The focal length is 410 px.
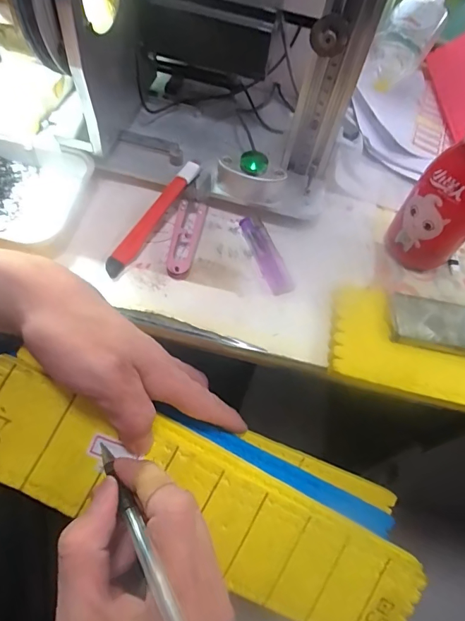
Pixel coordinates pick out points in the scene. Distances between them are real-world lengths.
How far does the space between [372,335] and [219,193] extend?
0.568 feet

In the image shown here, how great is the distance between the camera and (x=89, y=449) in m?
0.267

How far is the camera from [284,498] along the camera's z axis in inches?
11.86

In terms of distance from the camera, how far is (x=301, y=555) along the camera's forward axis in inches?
11.56

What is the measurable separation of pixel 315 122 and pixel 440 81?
317 millimetres

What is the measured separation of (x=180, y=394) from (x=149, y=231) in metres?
0.145

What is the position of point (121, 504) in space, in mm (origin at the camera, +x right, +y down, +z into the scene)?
(-59, 104, 224)

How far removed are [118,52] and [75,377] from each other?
259 millimetres

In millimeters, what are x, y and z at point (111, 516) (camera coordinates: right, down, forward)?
(-63, 108, 219)

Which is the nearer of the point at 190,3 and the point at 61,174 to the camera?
the point at 190,3

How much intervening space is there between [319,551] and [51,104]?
0.433 m

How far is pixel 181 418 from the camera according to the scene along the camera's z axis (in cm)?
30.0

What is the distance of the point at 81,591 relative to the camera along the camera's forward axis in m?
0.204

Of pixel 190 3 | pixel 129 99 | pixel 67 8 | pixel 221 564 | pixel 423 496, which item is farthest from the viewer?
pixel 423 496

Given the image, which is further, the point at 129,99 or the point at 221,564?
the point at 129,99

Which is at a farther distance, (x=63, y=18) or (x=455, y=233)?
(x=455, y=233)

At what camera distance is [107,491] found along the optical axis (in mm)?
225

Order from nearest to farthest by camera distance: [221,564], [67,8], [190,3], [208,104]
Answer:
[67,8] < [221,564] < [190,3] < [208,104]

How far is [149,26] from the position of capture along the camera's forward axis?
34.0 cm

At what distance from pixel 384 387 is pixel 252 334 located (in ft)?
0.326

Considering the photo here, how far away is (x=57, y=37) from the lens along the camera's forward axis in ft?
0.863

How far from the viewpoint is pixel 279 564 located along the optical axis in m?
0.291

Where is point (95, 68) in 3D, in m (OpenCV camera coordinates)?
(-0.100, -0.176, 0.298)
